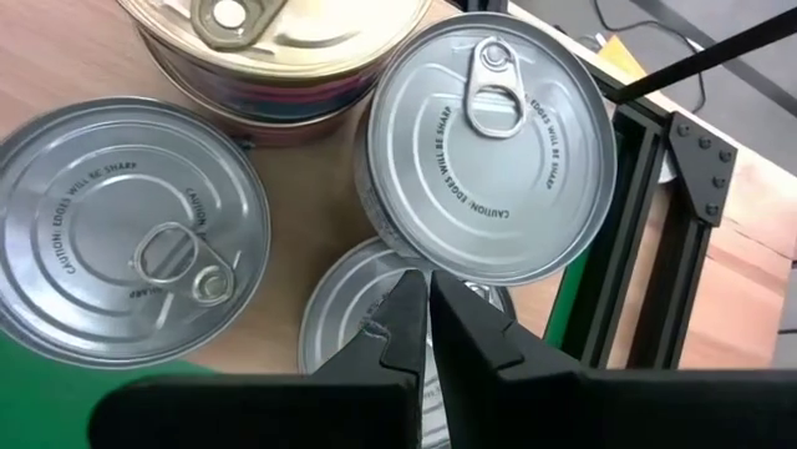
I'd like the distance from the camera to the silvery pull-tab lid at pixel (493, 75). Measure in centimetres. around 12.7 centimetres
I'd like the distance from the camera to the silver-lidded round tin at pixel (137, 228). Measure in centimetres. around 12.9 centimetres
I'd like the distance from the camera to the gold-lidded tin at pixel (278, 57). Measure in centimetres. around 9.3 centimetres
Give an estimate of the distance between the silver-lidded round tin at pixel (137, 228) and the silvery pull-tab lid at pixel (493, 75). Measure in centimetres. around 12.3 centimetres
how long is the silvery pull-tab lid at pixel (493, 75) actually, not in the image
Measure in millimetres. around 31 millimetres
